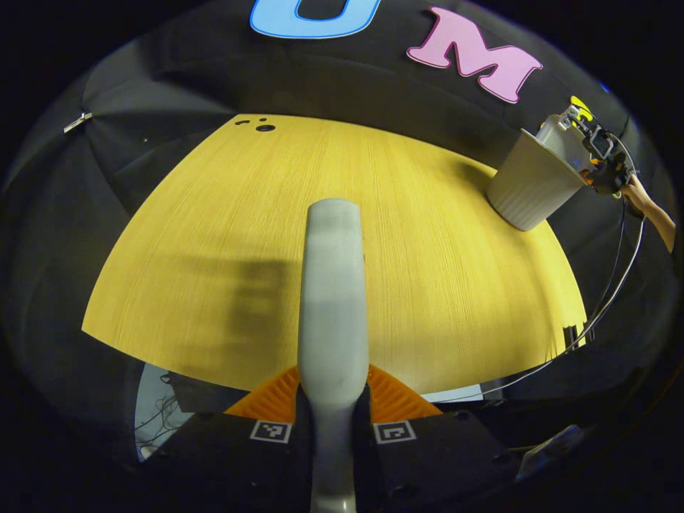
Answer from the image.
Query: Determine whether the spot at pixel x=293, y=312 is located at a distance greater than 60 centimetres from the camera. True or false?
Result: false
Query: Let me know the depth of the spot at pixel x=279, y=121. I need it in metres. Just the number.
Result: 0.538
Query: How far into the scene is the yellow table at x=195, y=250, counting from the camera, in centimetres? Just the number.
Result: 27.0
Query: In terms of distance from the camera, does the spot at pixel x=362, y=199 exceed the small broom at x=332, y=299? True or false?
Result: true
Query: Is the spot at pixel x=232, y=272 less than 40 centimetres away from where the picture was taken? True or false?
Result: true
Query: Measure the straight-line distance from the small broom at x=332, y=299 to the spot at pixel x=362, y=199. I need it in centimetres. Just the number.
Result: 31.5
